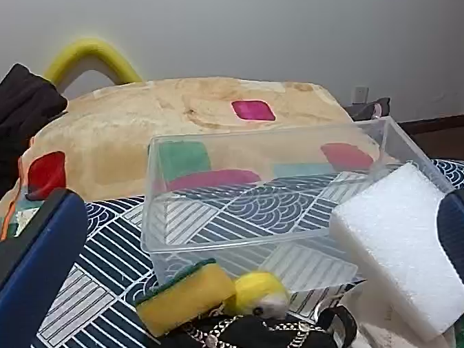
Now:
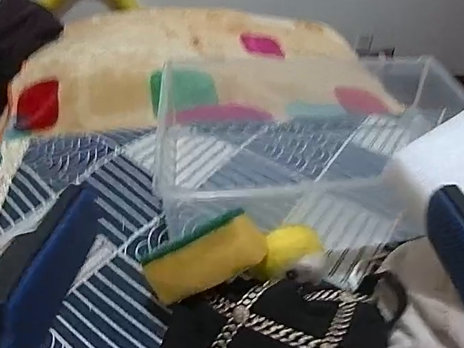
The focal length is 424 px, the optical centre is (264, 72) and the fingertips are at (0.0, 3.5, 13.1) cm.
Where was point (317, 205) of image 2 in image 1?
[287, 254]
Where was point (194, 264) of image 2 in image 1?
[174, 303]
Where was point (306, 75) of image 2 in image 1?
[294, 137]
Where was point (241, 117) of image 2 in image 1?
[230, 182]
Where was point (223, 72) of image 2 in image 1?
[215, 140]
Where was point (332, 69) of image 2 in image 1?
[320, 129]
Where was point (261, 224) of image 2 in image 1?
[234, 270]
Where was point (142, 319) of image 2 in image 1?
out of view
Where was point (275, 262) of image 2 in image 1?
[241, 301]
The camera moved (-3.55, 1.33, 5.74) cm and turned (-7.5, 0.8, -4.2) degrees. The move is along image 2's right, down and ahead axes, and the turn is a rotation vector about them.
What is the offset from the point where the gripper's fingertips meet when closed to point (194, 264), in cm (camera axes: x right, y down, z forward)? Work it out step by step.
In image 1: (174, 303)
Lens distortion: too large to triangulate
Estimated depth ≈ 20.0 cm
Right of the camera ≈ -3.6 cm
Down from the camera ≈ 9.9 cm
From the fingertips = (right, down, depth) - fingertips = (-3.6, 9.9, 20.0) - (0.0, 3.5, 13.1) = (-3.6, 6.4, 6.9) cm
Would closing now pinch that exact spot? no
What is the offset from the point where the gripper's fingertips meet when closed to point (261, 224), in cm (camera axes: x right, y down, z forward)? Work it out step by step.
In image 1: (234, 270)
Lens distortion: too large to triangulate
Estimated depth ≈ 24.8 cm
Right of the camera ≈ -0.2 cm
Down from the camera ≈ 9.3 cm
From the fingertips = (right, down, depth) - fingertips = (-0.2, 9.3, 24.8) - (0.0, 3.5, 13.1) = (-0.2, 5.8, 11.7) cm
Would closing now pinch that exact spot? no
